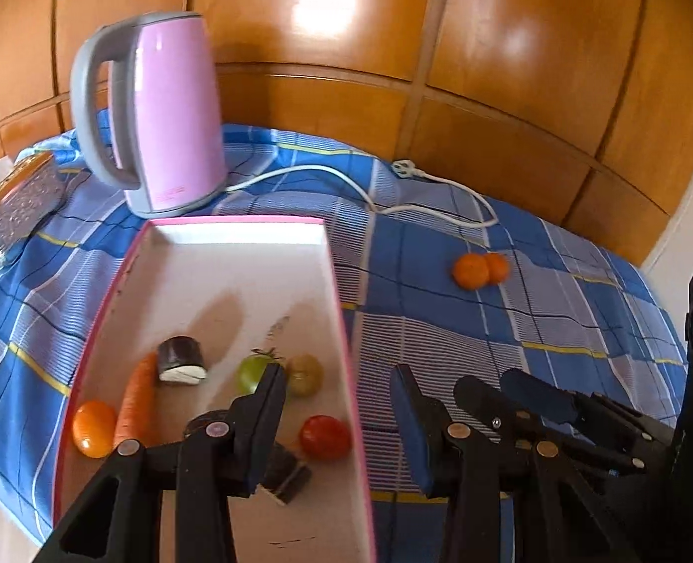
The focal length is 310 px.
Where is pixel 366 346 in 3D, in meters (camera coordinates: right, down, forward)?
(0.016, 0.051, 0.240)

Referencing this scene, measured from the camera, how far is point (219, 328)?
22.2cm

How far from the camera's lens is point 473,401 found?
13.8cm

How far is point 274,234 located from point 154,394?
0.186 metres

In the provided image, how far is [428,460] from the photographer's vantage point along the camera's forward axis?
0.222 ft

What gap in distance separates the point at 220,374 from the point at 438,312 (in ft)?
0.654

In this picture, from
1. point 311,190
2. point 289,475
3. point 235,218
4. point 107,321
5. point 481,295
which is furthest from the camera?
point 311,190

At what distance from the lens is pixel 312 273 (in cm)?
27.7

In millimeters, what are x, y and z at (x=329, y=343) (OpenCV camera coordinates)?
(-13, 47, 228)

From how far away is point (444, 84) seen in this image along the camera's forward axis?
0.385m

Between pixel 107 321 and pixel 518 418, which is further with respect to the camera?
pixel 107 321

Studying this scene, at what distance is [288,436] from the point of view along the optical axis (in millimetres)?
173

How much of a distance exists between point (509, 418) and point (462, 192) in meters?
0.403

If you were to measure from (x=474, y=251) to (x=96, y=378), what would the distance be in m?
0.409

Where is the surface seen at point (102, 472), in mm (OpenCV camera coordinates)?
(-61, 48, 47)

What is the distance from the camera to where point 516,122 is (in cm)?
40.6

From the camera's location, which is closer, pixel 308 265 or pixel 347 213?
pixel 308 265

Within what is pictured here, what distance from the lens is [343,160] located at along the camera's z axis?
45.6 cm

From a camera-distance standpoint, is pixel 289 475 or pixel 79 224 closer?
pixel 289 475

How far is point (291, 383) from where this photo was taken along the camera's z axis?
0.185 meters

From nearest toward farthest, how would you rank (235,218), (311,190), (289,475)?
(289,475) < (235,218) < (311,190)

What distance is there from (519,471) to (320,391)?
153 millimetres
